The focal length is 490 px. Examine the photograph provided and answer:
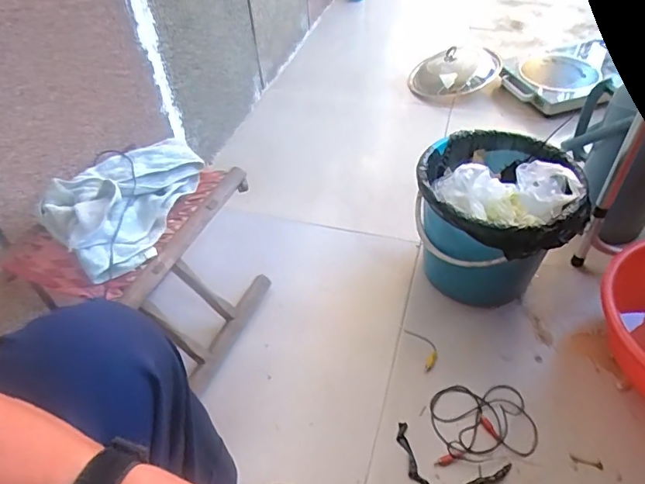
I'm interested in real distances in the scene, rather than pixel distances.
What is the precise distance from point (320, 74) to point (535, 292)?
0.97 metres

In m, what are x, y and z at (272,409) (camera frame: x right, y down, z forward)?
(-0.085, 0.286, 0.836)

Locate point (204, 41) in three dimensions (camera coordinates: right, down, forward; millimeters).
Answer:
(-273, -462, 1132)

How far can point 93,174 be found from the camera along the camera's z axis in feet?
2.44

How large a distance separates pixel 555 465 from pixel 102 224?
0.74 m

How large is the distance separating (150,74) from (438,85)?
2.660 ft

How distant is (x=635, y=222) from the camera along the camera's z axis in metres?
1.00

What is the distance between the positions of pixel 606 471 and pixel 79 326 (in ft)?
2.52

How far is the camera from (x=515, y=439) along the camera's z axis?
0.76 meters

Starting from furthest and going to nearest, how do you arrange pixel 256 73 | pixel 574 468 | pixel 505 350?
1. pixel 256 73
2. pixel 505 350
3. pixel 574 468

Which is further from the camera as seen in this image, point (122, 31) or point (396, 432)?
point (122, 31)

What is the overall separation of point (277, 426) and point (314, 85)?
109.6cm

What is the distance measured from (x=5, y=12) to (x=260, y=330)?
2.172 feet

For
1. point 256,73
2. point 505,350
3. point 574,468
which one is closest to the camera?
point 574,468

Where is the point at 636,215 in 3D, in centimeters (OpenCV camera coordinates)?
(63.3, -5.4, 98.8)

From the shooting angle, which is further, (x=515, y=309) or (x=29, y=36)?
(x=515, y=309)

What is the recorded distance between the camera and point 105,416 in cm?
33.8

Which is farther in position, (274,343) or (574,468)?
(274,343)

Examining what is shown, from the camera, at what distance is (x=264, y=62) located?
143.7cm

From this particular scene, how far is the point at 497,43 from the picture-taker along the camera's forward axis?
155.1 centimetres

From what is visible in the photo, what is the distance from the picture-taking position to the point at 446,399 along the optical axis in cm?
82.1

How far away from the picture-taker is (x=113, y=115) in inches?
36.68

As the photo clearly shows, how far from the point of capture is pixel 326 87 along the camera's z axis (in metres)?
1.57
